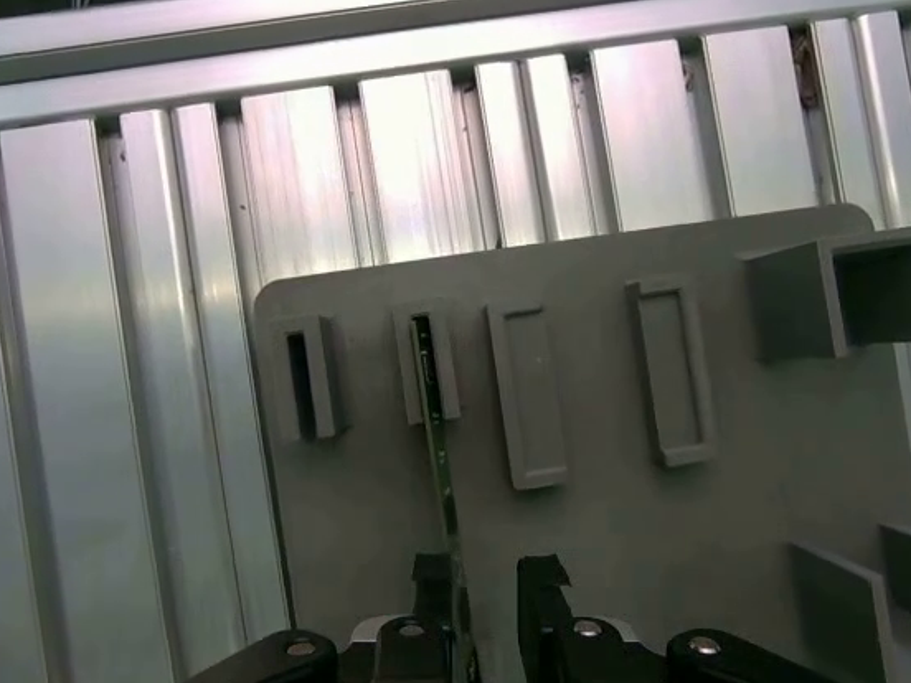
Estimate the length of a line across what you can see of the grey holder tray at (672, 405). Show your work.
Physical size ~ 20.6 cm
Opposite edges: (278, 495), (907, 449)
Size in the image = sqrt((907 - 278)**2 + (495 - 449)**2) = 631 px
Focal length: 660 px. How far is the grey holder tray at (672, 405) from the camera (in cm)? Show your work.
Depth = focal length * physical size / size in the image = 660 * 20.6 / 631 = 21.5 cm
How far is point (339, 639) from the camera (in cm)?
20.6
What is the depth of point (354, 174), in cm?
22.1
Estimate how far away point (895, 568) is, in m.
0.207
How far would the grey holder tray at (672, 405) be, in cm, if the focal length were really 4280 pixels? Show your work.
Depth = focal length * physical size / size in the image = 4280 * 20.6 / 631 = 139.7 cm
